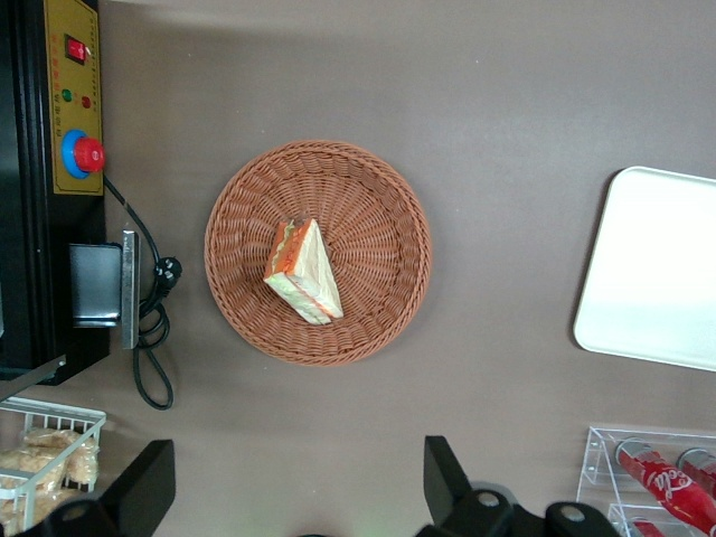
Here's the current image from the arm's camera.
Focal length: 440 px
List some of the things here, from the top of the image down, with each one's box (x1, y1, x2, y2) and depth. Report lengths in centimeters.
- black machine: [0, 0, 109, 384]; 48.0 cm
- brown wicker basket: [205, 141, 431, 366]; 59.0 cm
- white tray: [574, 167, 716, 370]; 61.8 cm
- sandwich wedge: [264, 218, 343, 324]; 48.7 cm
- white wire basket: [0, 397, 106, 531]; 64.0 cm
- clear plastic bin: [577, 426, 716, 537]; 67.0 cm
- packaged bread: [23, 428, 98, 484]; 60.5 cm
- red soda bottle: [615, 439, 716, 537]; 55.6 cm
- packaged bread: [0, 446, 67, 492]; 56.8 cm

